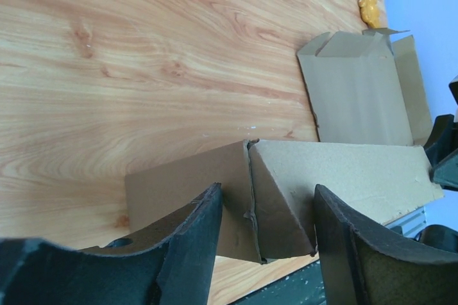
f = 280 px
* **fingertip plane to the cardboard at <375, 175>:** 4 cm.
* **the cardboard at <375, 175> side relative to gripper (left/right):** Right.
